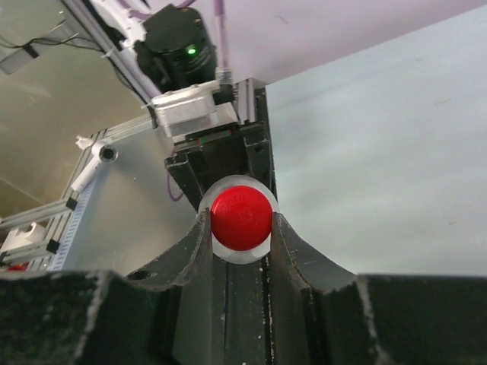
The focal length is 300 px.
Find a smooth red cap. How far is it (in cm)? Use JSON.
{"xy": [240, 209], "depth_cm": 13.5}
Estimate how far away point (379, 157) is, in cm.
50.2
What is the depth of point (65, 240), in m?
0.71
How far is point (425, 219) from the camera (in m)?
0.41
